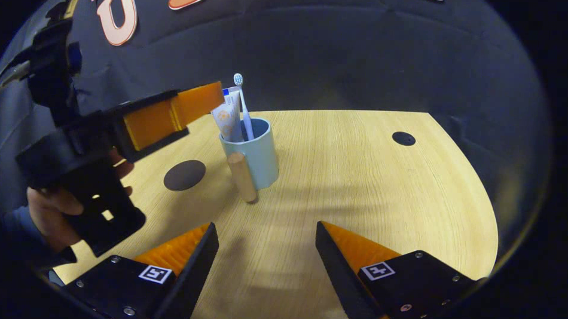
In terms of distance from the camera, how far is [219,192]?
29.1cm

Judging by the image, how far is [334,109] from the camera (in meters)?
0.498

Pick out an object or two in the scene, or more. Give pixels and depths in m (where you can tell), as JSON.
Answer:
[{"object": "coaster", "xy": [184, 175], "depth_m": 0.331}, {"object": "toothbrush", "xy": [243, 105]}, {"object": "cup", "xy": [252, 156], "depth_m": 0.246}]

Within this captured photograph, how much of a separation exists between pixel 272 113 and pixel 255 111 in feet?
0.187

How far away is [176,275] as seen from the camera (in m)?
0.071

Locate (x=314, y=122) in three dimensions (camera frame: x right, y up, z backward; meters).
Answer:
(0.072, 0.097, -0.450)

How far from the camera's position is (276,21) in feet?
1.097

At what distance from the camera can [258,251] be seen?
20.5 cm

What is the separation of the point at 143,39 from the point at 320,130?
1.928ft

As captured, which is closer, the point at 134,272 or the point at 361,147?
the point at 134,272

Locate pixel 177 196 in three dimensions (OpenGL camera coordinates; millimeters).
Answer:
(-174, -71, -287)

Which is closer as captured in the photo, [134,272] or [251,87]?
[134,272]

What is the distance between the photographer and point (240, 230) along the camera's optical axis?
0.233 metres

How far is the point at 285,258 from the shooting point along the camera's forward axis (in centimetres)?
19.5

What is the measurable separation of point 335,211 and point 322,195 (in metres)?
0.035

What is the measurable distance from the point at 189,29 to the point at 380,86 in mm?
507

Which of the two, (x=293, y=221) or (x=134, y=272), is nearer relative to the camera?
(x=134, y=272)

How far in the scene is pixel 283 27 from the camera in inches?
13.59
